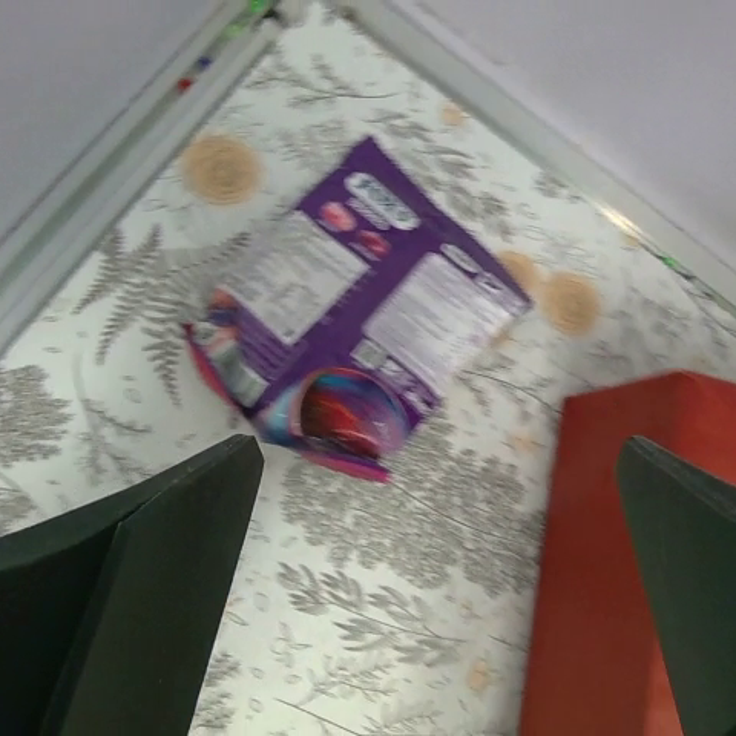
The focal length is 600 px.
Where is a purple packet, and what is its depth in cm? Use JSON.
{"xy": [356, 315], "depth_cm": 30.1}
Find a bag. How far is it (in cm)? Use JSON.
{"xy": [726, 523], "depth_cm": 9.5}
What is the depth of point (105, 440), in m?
0.290
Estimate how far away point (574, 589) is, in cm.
29.4
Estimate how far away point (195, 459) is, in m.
0.126
